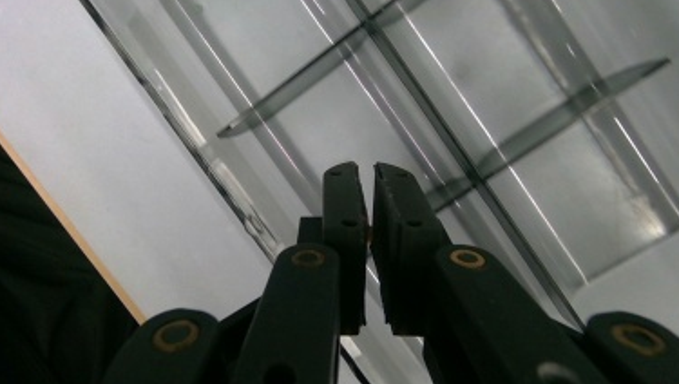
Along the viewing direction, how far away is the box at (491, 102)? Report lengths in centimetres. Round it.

14 centimeters

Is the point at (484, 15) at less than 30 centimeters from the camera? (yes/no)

yes

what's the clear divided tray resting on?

It's resting on a white, flat surface that looks like a tabletop.

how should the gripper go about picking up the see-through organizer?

Pinch a wall or divider gently and lift slowly, since the clear plastic looks rigid and could slip or crack.

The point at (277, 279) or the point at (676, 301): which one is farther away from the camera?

the point at (676, 301)

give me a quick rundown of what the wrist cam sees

A black two-finger gripper points at a clear plastic tray split into compartments by thin dividers. The tray sits on a white surface with a tan edge, and there's dark material past that edge at the lower left. The compartments in view look empty.

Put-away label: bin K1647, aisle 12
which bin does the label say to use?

The label says bin K1647.

